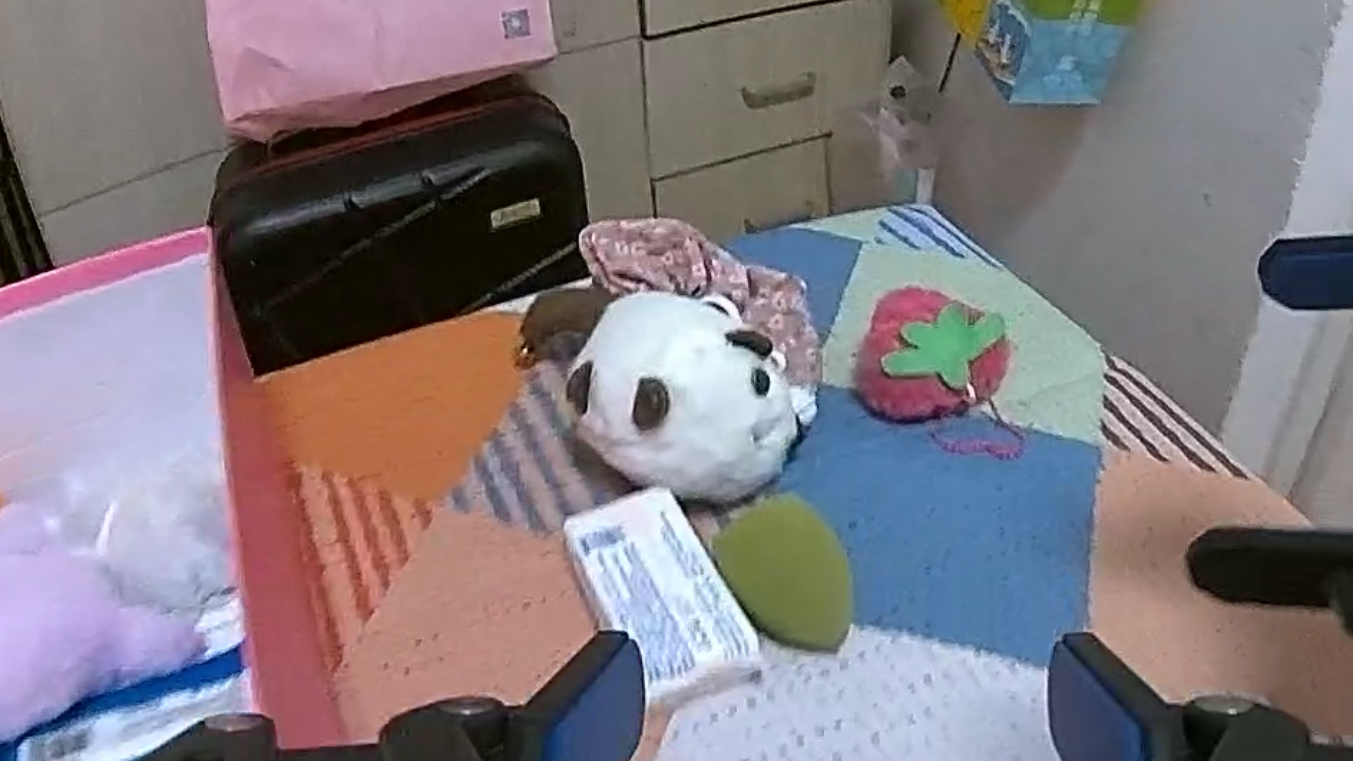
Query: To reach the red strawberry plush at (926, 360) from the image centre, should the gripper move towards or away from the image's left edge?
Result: Away from
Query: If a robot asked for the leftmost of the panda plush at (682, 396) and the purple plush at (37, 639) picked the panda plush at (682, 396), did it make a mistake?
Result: Yes
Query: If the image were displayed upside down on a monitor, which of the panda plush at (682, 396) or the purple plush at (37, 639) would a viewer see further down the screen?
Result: The panda plush
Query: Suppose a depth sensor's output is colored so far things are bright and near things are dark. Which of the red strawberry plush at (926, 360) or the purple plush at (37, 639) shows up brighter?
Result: The red strawberry plush
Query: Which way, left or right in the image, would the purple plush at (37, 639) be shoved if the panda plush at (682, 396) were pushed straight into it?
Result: Left
